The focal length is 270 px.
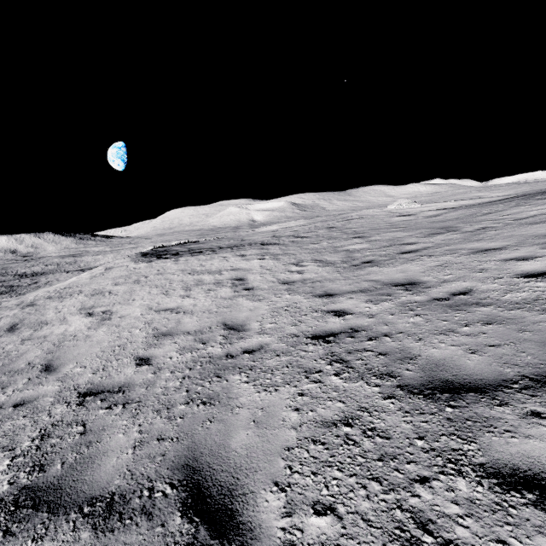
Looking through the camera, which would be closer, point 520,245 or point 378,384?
point 378,384

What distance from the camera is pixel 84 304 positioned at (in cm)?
1094

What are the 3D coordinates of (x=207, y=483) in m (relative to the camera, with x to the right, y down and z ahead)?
(-0.59, 1.90, 2.46)

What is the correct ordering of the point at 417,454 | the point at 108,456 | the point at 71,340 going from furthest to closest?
the point at 71,340 → the point at 108,456 → the point at 417,454

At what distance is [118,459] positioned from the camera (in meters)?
2.98

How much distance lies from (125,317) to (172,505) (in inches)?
292

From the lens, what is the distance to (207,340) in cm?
590

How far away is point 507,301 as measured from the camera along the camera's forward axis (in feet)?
14.8

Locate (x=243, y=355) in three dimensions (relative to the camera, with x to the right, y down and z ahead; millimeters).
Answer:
(-533, 1490, 4941)

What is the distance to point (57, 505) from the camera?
100 inches

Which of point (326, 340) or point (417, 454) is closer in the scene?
point (417, 454)

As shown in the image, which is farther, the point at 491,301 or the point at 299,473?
the point at 491,301

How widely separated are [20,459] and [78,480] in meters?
1.20

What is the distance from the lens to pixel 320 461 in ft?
7.82

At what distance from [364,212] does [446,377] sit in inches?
1017

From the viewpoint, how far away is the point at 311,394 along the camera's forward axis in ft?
10.9

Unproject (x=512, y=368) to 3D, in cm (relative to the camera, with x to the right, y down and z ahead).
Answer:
(253, 101, 288)

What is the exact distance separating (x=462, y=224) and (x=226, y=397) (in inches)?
431

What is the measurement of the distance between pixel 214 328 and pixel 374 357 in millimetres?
3873

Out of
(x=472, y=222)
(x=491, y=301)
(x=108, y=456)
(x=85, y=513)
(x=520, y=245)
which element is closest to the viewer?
(x=85, y=513)

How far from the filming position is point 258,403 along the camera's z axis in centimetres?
342

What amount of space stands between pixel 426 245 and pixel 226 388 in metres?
8.39

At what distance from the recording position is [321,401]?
3.14 meters
